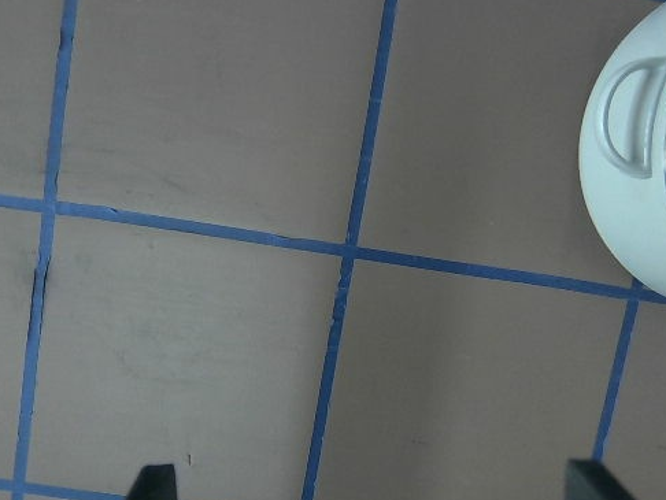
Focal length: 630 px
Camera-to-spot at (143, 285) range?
50.5 cm.
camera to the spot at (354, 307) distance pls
51.8 cm or so.
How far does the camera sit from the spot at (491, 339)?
52.8 cm, roughly.
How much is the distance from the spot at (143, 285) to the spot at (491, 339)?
I'd say 28.7 cm.
